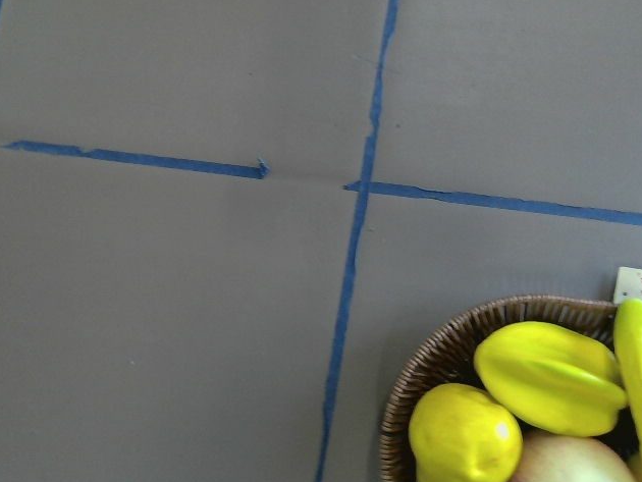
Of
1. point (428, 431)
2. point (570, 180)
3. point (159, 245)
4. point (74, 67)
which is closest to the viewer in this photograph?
point (428, 431)

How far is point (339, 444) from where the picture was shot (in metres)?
0.39

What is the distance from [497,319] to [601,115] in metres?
0.20

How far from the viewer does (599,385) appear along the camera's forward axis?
305 mm

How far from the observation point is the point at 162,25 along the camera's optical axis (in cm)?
45.2

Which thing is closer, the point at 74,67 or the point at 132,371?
the point at 132,371

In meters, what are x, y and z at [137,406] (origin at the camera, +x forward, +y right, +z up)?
(0.411, -0.160, -0.144)

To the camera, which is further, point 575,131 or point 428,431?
point 575,131

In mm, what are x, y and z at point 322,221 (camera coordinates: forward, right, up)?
(411, 1, 17)

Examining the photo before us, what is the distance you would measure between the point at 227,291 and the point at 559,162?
304 millimetres

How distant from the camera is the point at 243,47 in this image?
440 mm

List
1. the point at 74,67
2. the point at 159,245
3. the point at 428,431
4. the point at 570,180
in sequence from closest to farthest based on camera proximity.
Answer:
the point at 428,431, the point at 570,180, the point at 159,245, the point at 74,67

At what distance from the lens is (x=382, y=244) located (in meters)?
0.40

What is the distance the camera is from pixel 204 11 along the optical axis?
0.45 metres

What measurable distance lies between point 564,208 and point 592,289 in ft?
0.23

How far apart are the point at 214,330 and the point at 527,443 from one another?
0.842ft

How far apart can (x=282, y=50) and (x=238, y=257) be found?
19.5 cm

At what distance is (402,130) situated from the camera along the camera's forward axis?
0.41 metres

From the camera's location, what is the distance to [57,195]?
0.44 m

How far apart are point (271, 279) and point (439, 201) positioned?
0.16 metres

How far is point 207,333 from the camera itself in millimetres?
411

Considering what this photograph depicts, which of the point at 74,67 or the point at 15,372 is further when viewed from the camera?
the point at 74,67

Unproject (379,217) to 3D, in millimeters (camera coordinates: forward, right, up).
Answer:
(406, 51, 20)
